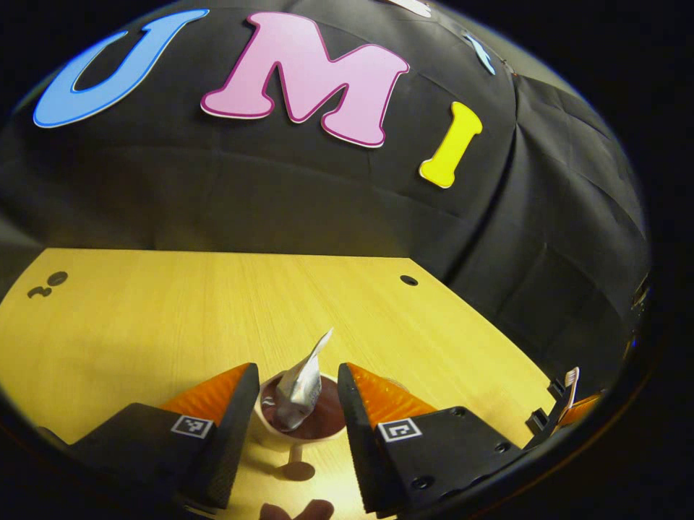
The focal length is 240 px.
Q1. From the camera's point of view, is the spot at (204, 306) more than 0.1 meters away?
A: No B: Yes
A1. B

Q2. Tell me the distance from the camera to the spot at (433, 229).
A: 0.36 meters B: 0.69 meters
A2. B

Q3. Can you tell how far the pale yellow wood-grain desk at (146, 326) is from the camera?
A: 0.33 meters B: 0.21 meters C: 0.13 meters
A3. B

